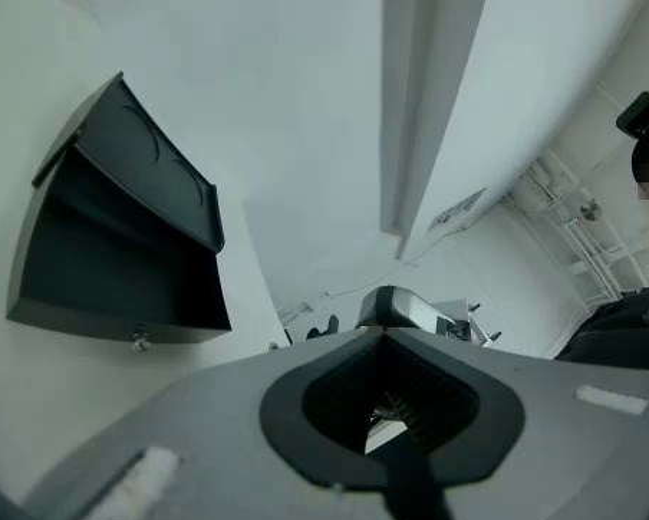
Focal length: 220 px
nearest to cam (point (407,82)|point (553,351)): Point (407,82)
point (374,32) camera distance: 33.1 cm
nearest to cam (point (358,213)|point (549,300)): Point (358,213)
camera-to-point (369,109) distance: 55.3 cm
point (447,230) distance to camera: 169.4 cm
